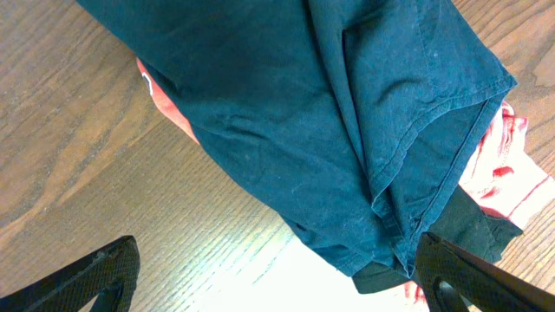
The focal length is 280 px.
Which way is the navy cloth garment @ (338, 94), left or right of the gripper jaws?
right
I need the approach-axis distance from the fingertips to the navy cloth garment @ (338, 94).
around 14.3cm
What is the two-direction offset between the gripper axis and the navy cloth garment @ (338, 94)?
4.8cm right, 2.4cm up
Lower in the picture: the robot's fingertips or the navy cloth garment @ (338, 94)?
the robot's fingertips
